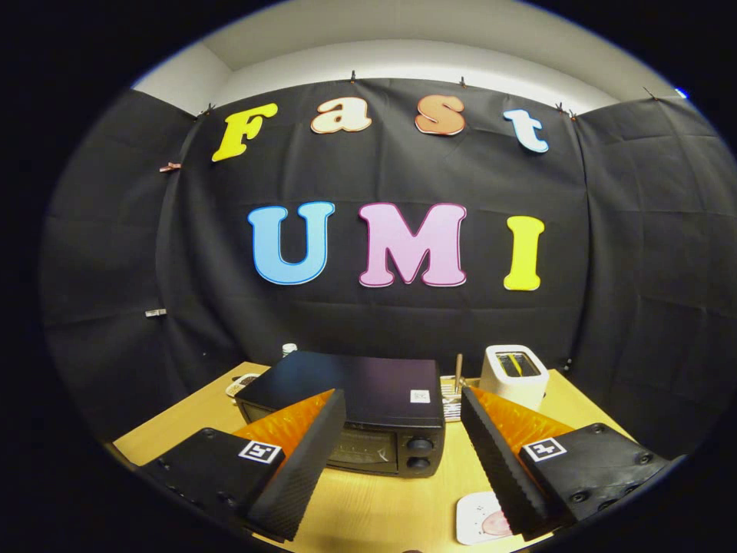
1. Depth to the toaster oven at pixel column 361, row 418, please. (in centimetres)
28.5 centimetres
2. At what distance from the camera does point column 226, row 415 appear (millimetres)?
468 millimetres
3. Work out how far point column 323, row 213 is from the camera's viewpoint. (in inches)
33.9 inches
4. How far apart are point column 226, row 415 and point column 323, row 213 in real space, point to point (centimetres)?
78.6 centimetres
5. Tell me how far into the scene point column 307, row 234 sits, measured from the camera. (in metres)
0.870 metres
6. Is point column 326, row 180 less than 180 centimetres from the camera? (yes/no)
yes
